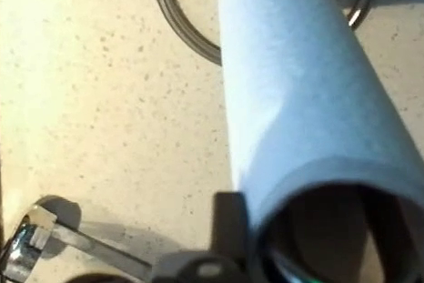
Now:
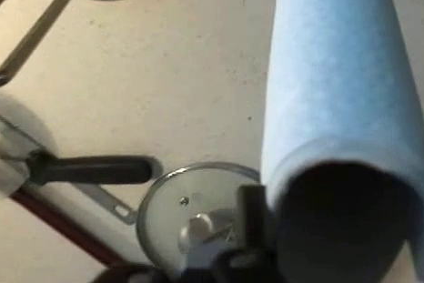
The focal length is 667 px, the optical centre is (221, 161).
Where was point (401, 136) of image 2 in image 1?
moved
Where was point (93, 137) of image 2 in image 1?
hidden
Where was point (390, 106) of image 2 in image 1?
moved
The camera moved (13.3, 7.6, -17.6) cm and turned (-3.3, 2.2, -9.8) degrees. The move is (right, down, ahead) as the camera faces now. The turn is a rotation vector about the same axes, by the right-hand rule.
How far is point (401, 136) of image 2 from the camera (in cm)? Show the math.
Match in image 1: it moved, so can't triangulate
Estimated depth ≈ 15.5 cm
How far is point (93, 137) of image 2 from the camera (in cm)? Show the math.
Match in image 1: hidden, so can't triangulate
Estimated depth ≈ 69.3 cm
